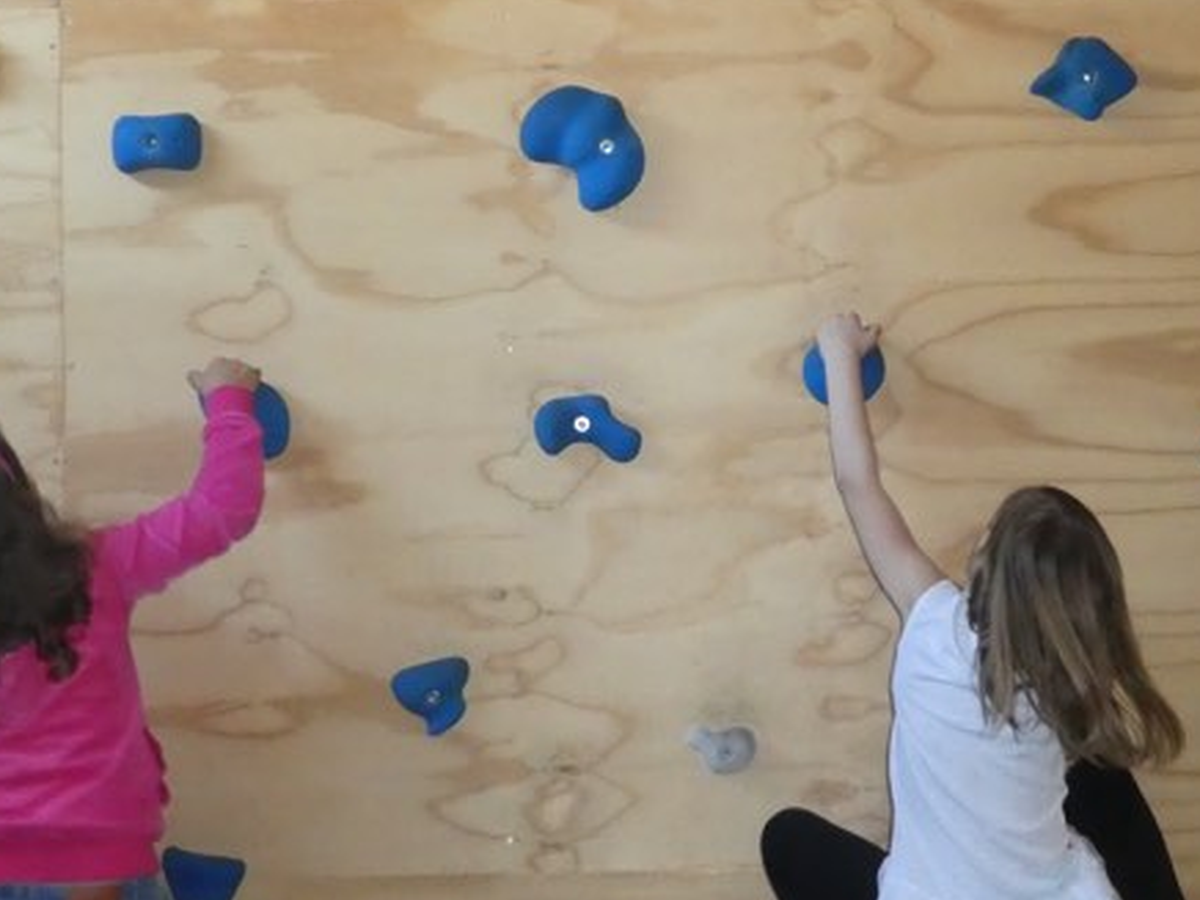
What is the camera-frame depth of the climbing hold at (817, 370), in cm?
236.3
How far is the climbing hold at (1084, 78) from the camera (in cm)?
234.0
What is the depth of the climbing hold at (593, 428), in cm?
229.7
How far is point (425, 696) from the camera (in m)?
2.29
